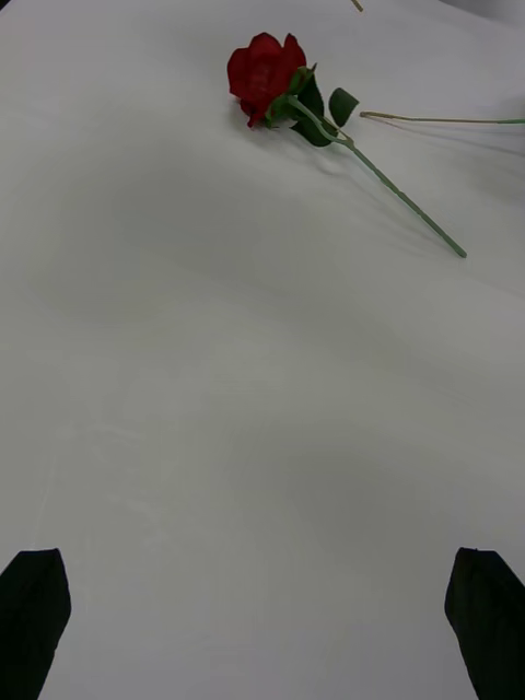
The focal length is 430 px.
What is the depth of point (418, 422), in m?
0.371
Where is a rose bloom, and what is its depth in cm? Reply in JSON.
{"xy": [265, 69], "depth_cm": 42.3}
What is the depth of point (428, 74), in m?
0.537
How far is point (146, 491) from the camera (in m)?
0.323
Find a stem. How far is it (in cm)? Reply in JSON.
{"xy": [347, 142], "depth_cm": 43.7}
